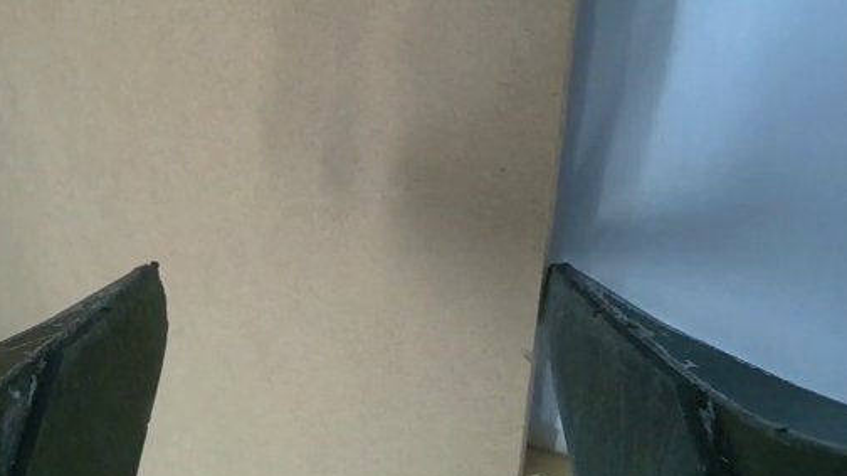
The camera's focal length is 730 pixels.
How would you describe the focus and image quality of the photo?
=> The image is somewhat soft and low in detail, with faint shadows across the surfaces.
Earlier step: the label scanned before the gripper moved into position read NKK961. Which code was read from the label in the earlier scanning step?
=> NKK961
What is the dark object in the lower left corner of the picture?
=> A gripper finger
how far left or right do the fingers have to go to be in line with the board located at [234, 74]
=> Compared with the fingertips, the board located at [234, 74] sits off to the side by 3.6 cm to the left.
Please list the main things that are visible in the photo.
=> Two dark gripper fingers, a tan board-like surface, a bluish-white surface
